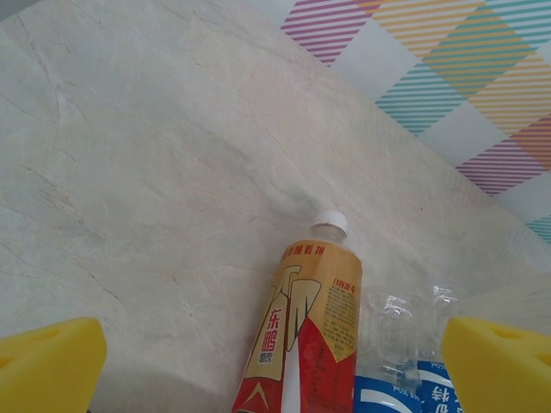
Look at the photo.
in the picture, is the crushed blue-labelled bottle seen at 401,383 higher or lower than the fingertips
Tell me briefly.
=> In the picture, the crushed blue-labelled bottle seen at 401,383 appears lower than the fingertips.
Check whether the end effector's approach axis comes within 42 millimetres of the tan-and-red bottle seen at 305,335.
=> No
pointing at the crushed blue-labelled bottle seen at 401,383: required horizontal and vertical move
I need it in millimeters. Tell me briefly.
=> Shift it 91 millimetres to the right and 141 millimetres down.
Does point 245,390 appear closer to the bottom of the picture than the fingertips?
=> Yes.
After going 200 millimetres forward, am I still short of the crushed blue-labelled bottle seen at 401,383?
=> No
